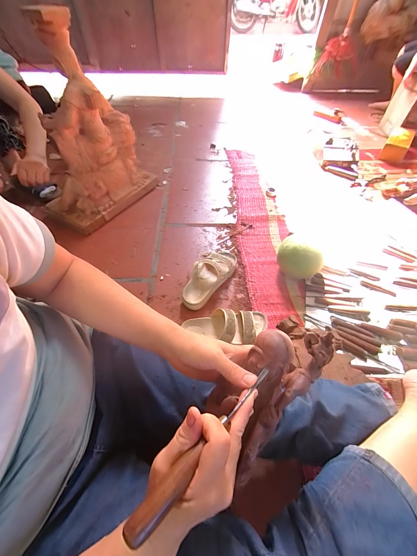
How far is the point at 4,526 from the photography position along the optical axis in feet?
0.70

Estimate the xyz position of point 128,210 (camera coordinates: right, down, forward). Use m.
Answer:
(-0.323, -0.273, 0.932)

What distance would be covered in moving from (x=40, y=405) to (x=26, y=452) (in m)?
0.04

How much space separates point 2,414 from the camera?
191 millimetres

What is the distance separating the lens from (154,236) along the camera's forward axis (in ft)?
2.77

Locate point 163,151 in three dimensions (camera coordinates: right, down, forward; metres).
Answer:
(-0.240, -0.671, 1.224)

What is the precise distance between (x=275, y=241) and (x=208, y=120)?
114.6 cm

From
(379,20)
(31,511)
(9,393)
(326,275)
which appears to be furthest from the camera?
(379,20)

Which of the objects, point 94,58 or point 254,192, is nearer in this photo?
point 254,192

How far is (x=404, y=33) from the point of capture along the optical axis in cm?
147.9

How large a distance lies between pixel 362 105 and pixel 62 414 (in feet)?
7.30

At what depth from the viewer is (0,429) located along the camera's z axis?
189 millimetres

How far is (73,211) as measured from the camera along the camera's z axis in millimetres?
873

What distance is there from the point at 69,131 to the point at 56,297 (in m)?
0.65

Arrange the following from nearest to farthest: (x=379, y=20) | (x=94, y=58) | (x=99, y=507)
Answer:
1. (x=99, y=507)
2. (x=379, y=20)
3. (x=94, y=58)

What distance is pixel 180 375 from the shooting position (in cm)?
36.2

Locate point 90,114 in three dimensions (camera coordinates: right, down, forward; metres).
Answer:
(-0.363, -0.504, 0.715)

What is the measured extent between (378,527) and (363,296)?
55.7 centimetres

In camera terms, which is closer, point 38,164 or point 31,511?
point 31,511

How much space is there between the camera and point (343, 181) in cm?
107.0

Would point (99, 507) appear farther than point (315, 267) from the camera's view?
No

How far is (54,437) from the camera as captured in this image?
9.88 inches

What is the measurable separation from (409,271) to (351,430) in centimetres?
61.9
